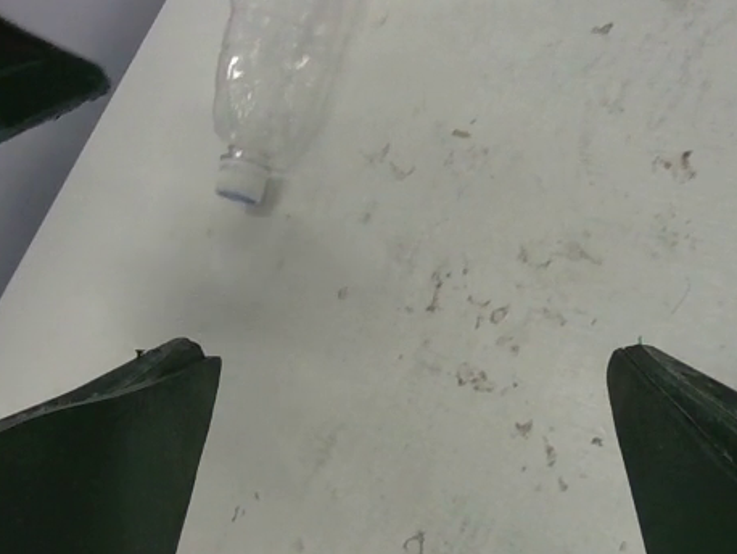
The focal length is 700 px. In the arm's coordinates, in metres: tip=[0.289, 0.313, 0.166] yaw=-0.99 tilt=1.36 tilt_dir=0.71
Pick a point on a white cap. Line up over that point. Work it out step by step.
White cap: pixel (242, 174)
Spot straight below the gripper: (635, 470)
Offset right in the image ~ -0.210 m
Offset up in the image ~ 0.195 m
Image right, in the arm's axes = (cos(yaw), sin(yaw)) = (cos(-0.99), sin(-0.99)) = (0.549, -0.836)
Image up, in the arm's axes = (-sin(yaw), cos(yaw)) = (0.836, 0.549)
Move = offset right * image right + offset up * image up = -0.210 * (0.549, -0.836) + 0.195 * (0.836, 0.549) = (0.048, 0.283) m
Target = tip + move = (0.289, 0.313) + (0.048, 0.283) = (0.337, 0.596) m
Distance to move = sqrt(0.048**2 + 0.283**2) = 0.287 m
Lined up before moving (within 0.02 m)? 0.287 >= 0.02, so no
